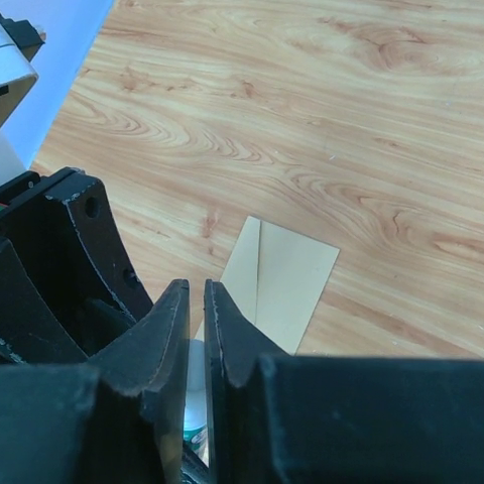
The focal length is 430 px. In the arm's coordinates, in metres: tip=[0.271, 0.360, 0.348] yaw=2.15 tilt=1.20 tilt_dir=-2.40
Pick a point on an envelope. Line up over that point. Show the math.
Envelope: at (279, 266)
Where the gripper would land: (321, 342)
Gap right in the picture ≈ -0.037 m
Gap up in the picture ≈ 0.083 m
Picture right, in the arm's axes = (cos(yaw), sin(yaw)) = (cos(2.15), sin(2.15)) = (-0.547, 0.837)
Picture up, in the arm's axes = (-sin(yaw), cos(yaw)) = (-0.837, -0.547)
Move = gap right × picture right + gap up × picture up = -0.037 × (-0.547, 0.837) + 0.083 × (-0.837, -0.547) = (-0.049, -0.076) m
Target = tip + move = (0.271, 0.360) + (-0.049, -0.076) = (0.222, 0.284) m
Length of the move = √((-0.049)² + (-0.076)²) = 0.090 m
Lined up already (within 0.02 m)? 0.090 ≥ 0.02, so no
